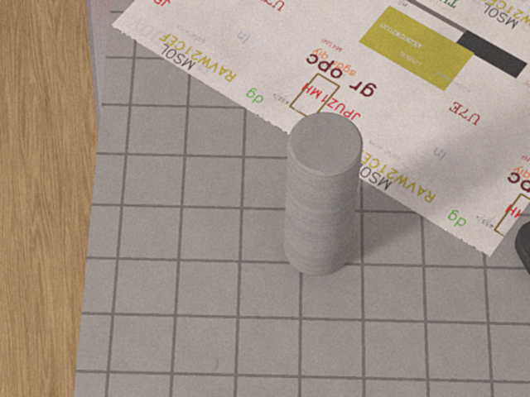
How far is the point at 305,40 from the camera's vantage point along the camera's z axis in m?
0.68

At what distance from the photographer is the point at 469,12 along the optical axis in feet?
2.27

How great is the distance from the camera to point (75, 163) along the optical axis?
1672 millimetres

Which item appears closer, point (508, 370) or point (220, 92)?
point (508, 370)

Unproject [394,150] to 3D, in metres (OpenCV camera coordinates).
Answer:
(0.058, -0.021, 0.653)

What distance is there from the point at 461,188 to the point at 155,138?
0.458 ft

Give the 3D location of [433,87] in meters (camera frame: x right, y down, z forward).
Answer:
(0.078, -0.052, 0.671)

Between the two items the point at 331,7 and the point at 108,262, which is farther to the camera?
the point at 331,7

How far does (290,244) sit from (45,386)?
3.195ft

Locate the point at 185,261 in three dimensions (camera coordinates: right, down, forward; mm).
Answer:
(-34, 27, 625)

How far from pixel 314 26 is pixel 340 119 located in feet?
0.46

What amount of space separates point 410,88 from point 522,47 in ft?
0.20

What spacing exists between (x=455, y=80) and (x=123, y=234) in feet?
0.56

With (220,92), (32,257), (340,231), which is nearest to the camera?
(340,231)

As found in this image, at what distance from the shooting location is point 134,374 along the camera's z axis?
59.9 centimetres

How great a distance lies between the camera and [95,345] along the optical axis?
23.82 inches

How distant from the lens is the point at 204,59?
677 mm

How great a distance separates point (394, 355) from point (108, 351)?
120 millimetres

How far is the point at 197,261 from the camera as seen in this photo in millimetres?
625

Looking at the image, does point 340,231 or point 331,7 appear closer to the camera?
point 340,231

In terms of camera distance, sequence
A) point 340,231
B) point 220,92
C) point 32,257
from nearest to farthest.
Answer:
point 340,231
point 220,92
point 32,257

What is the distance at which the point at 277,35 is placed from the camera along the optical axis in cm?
68.4

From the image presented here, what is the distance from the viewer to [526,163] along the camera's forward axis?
0.65 meters
